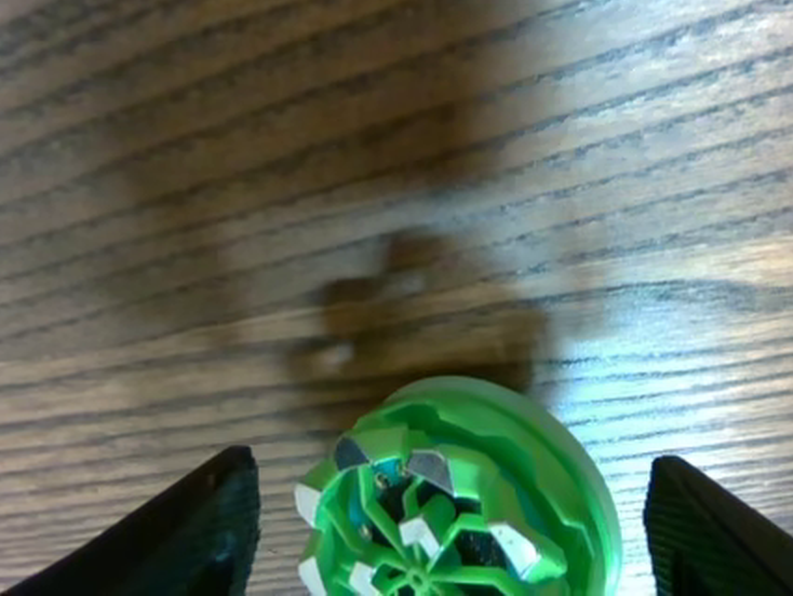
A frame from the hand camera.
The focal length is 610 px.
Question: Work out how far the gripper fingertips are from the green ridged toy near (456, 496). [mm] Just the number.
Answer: 6

